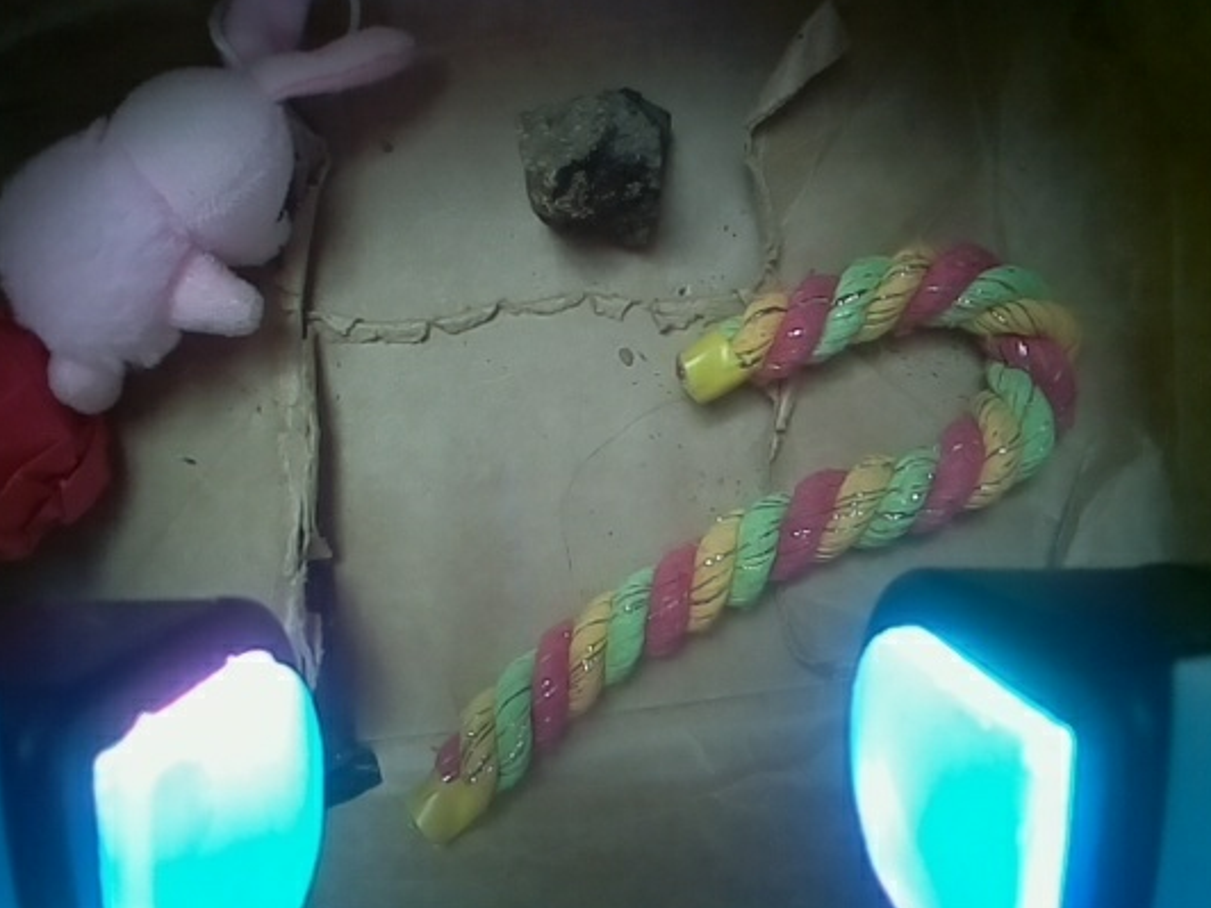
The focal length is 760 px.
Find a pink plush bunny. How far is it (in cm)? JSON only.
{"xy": [119, 233], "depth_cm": 13.8}
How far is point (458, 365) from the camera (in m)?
0.176
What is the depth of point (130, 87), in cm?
18.0
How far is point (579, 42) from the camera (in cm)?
17.7
